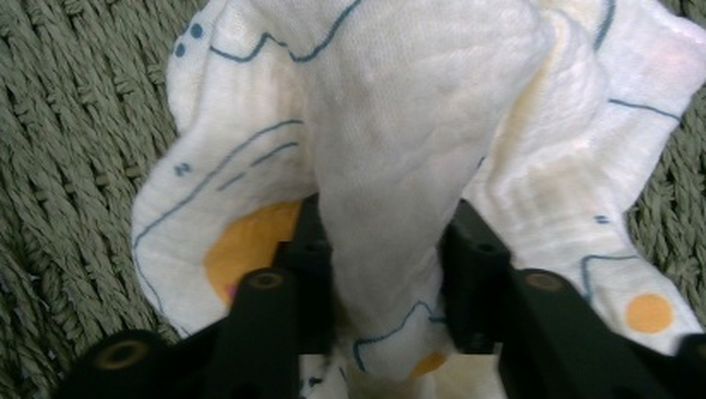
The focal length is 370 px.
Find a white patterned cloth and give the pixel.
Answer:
[398,122]

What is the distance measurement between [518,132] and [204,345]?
0.082 m

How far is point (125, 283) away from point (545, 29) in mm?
139

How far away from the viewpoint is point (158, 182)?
89mm

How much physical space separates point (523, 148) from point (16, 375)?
167 mm

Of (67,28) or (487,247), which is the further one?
(67,28)

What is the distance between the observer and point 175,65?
0.094 m

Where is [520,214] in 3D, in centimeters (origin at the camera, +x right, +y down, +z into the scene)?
(4.3, 0.4, 9.6)

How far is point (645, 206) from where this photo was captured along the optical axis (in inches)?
4.59

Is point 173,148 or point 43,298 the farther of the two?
point 43,298

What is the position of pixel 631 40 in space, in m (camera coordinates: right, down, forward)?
(0.064, -0.037, 0.086)

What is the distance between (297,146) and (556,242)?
69mm

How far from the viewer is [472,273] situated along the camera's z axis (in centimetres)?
7.6

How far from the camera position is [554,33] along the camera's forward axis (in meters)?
0.083

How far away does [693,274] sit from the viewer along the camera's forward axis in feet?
0.402

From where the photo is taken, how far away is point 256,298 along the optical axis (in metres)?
0.065

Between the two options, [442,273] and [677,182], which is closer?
[442,273]

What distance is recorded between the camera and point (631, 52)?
0.284 ft
